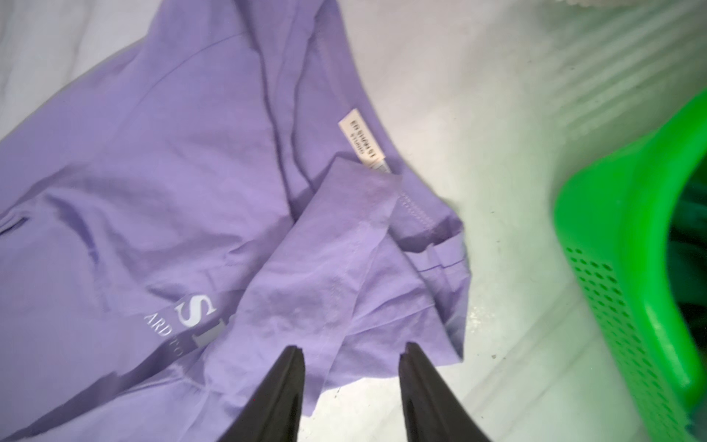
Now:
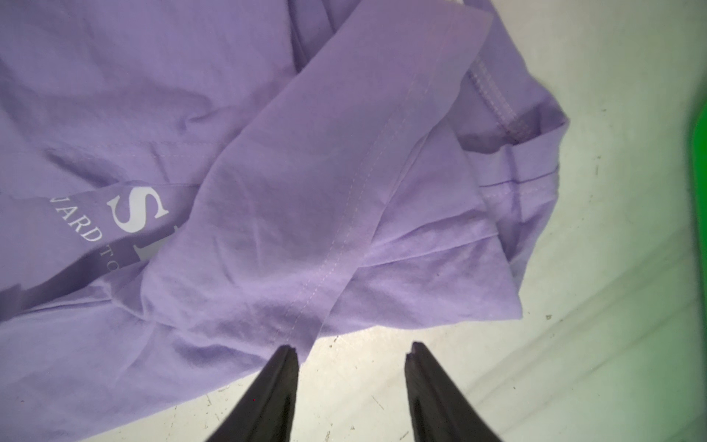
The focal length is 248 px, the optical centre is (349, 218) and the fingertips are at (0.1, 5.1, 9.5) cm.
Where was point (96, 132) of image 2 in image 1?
[175, 270]
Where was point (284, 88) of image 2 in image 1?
[287, 234]
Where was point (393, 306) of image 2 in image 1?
[373, 362]
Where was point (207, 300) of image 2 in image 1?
[246, 372]
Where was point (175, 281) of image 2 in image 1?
[227, 362]
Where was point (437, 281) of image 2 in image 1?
[399, 341]
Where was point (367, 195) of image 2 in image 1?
[345, 287]
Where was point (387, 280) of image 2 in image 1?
[366, 343]
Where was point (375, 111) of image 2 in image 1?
[340, 240]
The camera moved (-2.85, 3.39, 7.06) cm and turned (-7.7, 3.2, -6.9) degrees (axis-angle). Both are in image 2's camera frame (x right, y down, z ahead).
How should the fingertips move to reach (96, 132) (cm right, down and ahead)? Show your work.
Match in image 1: (175, 270)
Lens distortion: small, but non-square pixels can throw off triangulation
Estimated depth ≈ 12.4 cm
Right of the camera ≈ -12.7 cm
Down from the camera ≈ -4.0 cm
From the fingertips = (right, down, depth) - fingertips = (-12.7, -4.0, 12.4) - (0.1, 5.1, 9.5) = (-12.8, -9.1, 2.9) cm
Between the fingers? no
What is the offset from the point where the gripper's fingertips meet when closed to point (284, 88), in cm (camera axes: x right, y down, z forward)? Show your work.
Match in image 1: (287, 234)
Lens distortion: small, but non-square pixels can throw off triangulation
Estimated depth ≈ 11.0 cm
Right of the camera ≈ -2.9 cm
Down from the camera ≈ -5.4 cm
From the fingertips = (right, down, depth) - fingertips = (-2.9, -5.4, 11.0) - (0.1, 5.1, 9.5) = (-3.0, -10.5, 1.5) cm
Between the fingers? no
